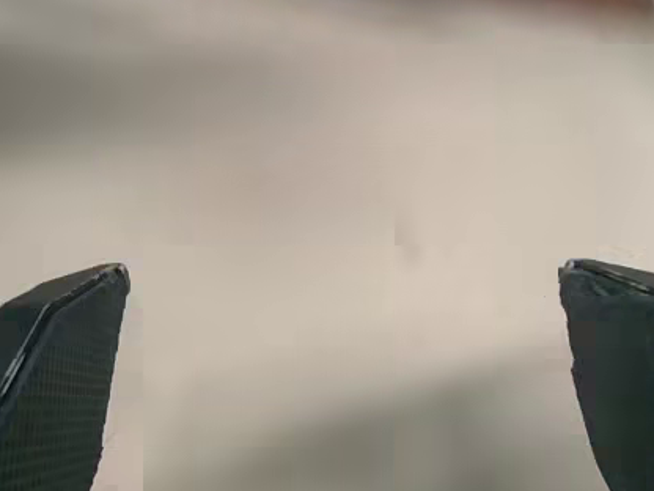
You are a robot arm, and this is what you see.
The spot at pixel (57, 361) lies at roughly 0.071 m from the camera.
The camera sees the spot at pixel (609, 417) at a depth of 0.087 m.
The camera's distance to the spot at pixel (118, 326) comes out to 0.097 m.
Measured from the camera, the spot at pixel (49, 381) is 0.069 m away.
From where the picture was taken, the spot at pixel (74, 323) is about 0.077 m away.
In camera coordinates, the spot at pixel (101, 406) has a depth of 0.087 m.
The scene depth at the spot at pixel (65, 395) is 0.073 m.
